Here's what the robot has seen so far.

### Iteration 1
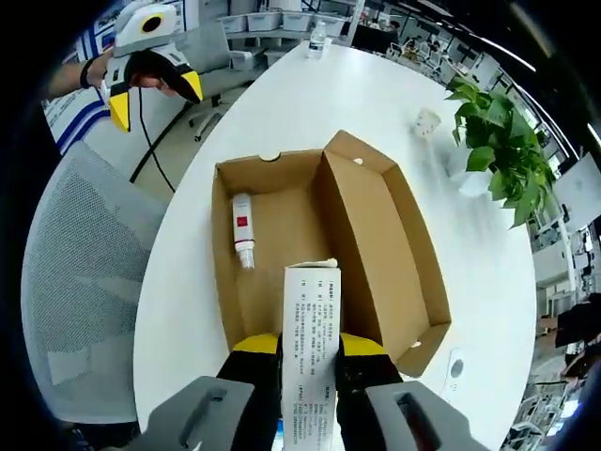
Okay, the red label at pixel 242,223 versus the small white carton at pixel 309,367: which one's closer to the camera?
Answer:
small white carton

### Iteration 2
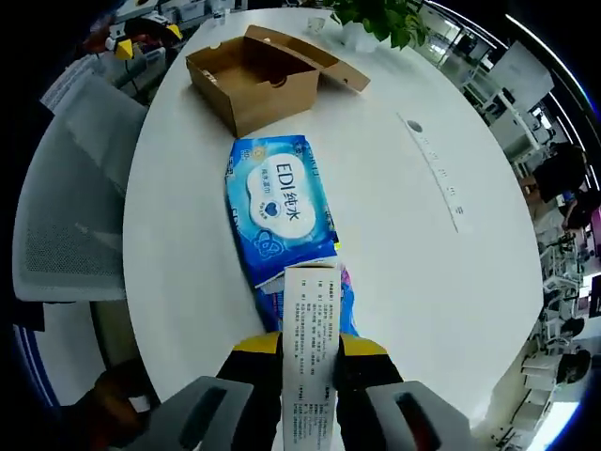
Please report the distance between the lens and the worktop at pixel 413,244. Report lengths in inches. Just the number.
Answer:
10.9
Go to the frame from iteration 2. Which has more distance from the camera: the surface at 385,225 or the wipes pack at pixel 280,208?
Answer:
surface at 385,225
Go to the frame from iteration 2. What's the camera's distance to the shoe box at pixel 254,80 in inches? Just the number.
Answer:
12.5
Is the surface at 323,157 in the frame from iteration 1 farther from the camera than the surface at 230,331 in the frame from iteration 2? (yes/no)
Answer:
yes
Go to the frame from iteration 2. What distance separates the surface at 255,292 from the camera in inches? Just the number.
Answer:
9.0
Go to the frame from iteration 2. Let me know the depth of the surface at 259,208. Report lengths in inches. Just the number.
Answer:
8.5
